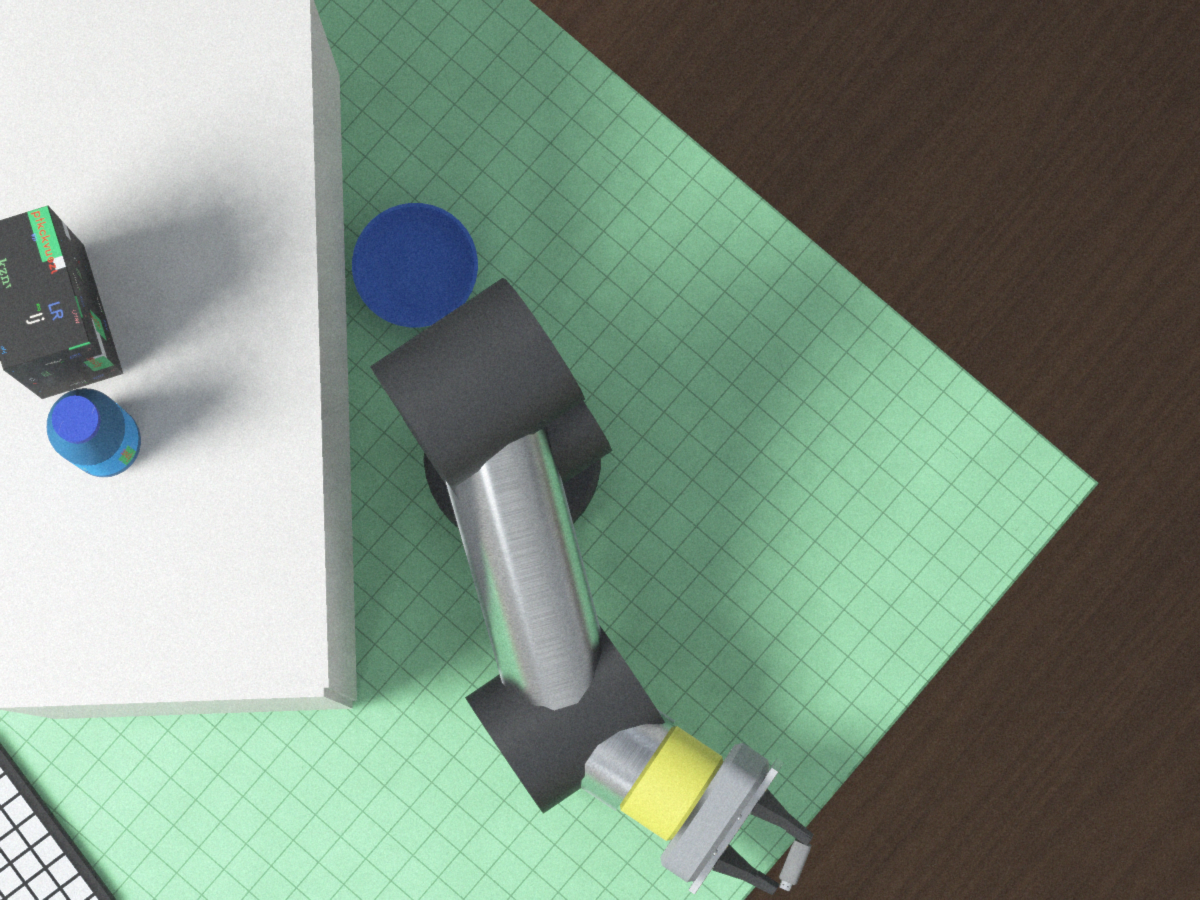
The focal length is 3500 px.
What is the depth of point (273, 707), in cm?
257.8
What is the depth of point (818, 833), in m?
3.571
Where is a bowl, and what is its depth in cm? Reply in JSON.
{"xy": [414, 264], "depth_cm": 270.6}
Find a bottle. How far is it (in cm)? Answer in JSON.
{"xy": [93, 432], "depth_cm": 226.3}
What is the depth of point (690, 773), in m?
2.548
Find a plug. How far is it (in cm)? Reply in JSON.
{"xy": [794, 864], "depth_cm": 257.2}
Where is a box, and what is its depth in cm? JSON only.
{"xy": [50, 308], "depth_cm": 224.7}
